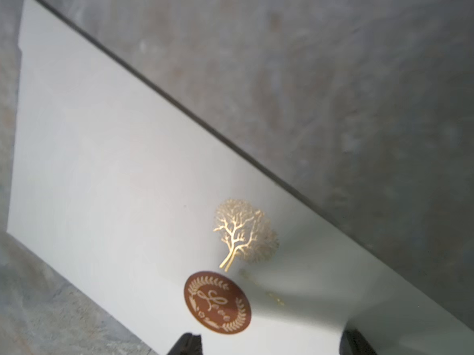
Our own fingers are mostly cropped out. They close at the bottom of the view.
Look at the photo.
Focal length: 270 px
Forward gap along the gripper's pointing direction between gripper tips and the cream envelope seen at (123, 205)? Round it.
3 cm

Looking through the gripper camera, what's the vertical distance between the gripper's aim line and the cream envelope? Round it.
up: 4 cm

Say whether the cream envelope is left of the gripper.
yes

